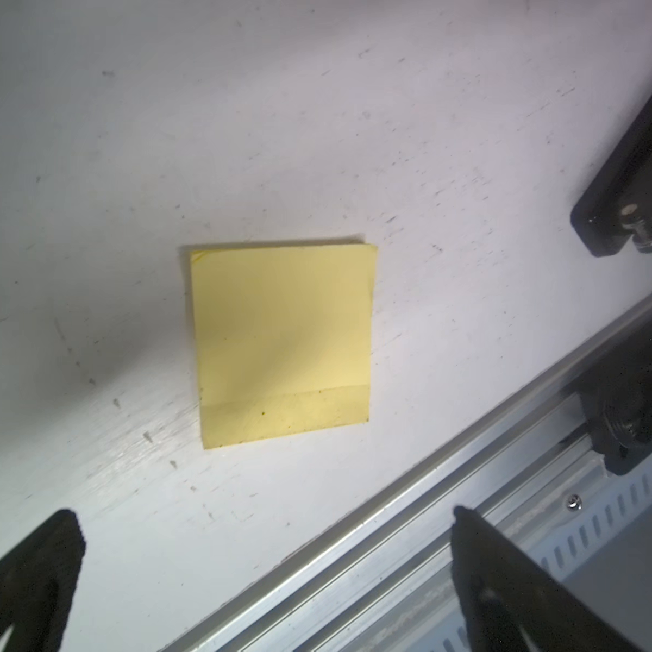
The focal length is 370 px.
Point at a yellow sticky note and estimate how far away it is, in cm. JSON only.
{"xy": [281, 302], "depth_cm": 15.1}
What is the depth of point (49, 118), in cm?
12.2
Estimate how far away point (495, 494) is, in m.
0.21
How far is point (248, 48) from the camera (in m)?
0.13
